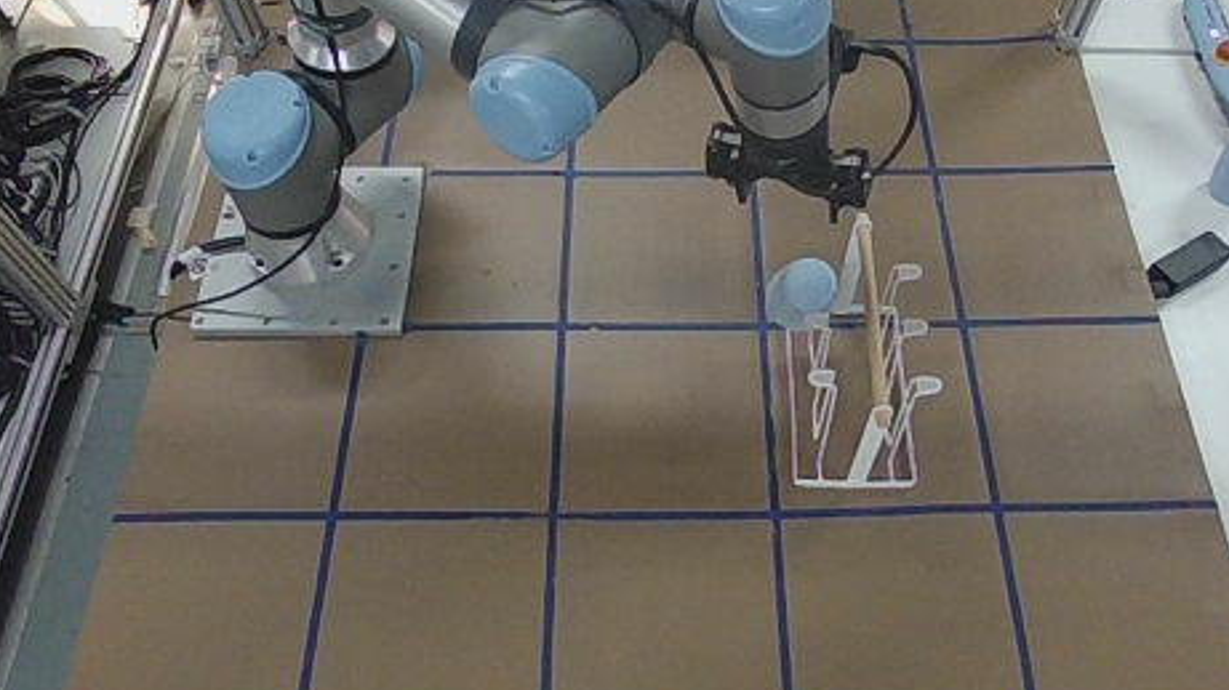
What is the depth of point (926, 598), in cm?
101.4
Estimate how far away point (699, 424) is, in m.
1.12
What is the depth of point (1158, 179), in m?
1.39
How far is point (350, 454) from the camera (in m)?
1.10
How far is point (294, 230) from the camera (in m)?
1.11
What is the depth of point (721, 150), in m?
0.88
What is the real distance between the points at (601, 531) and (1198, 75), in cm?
115.1
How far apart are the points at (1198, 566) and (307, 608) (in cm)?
92.5
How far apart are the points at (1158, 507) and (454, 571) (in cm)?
75.6
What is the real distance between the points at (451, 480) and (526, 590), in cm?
15.3
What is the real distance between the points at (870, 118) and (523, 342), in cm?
57.4
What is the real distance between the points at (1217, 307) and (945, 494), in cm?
51.7
